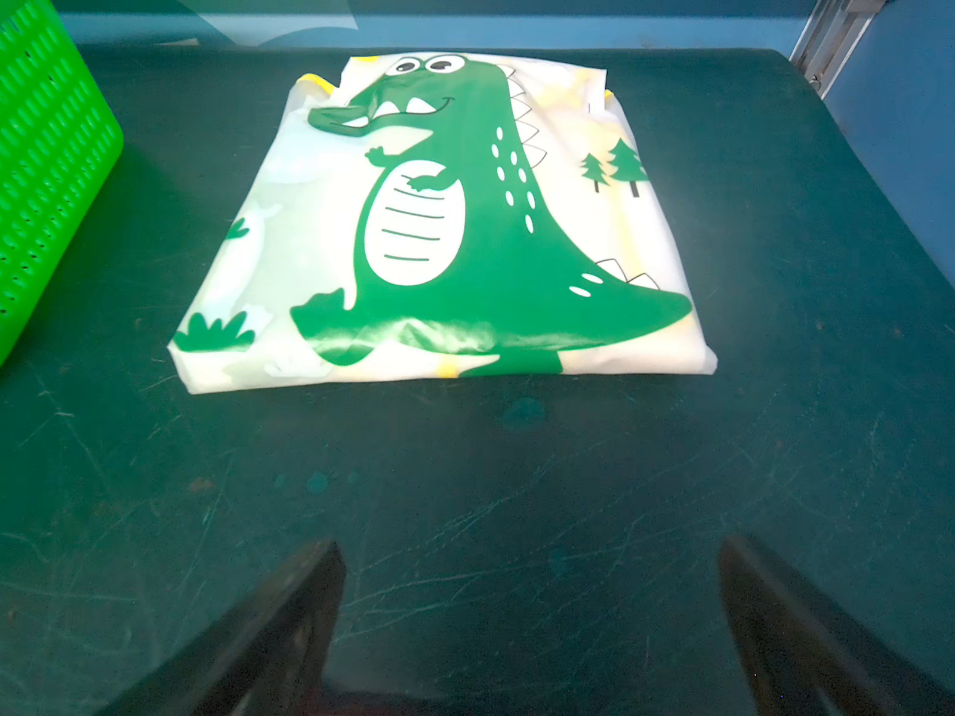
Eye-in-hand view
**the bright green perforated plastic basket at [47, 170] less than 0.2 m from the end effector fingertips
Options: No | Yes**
No

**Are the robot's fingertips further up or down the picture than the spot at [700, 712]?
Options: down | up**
up

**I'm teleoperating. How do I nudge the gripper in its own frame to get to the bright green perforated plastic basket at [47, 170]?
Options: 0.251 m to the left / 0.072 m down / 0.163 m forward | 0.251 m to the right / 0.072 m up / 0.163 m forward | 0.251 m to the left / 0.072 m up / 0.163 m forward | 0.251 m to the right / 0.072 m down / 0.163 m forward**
0.251 m to the left / 0.072 m up / 0.163 m forward

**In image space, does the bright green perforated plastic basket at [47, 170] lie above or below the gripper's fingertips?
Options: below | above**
above

